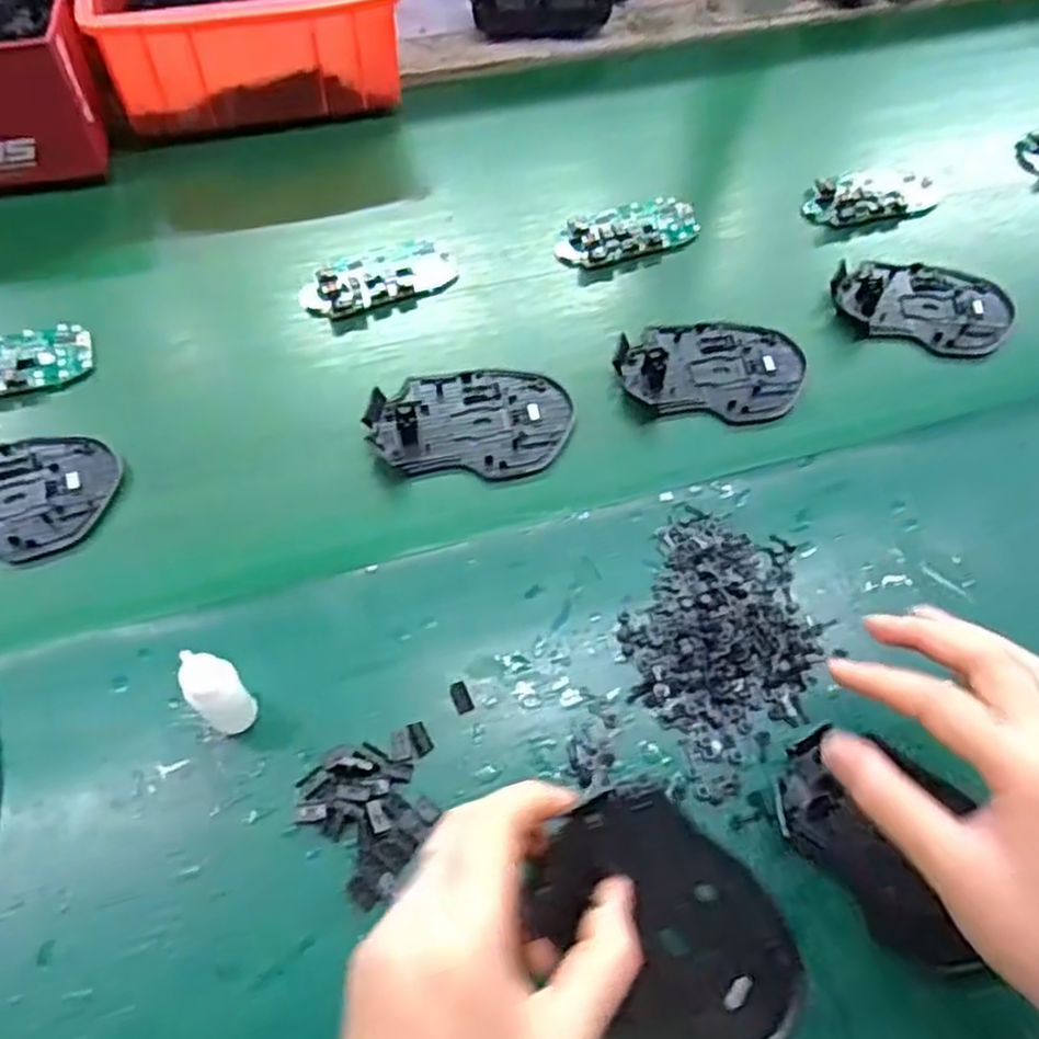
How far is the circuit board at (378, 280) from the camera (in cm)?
52.3
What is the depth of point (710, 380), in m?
0.49
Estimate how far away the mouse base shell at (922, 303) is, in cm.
52.9
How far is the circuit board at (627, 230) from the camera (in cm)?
55.2
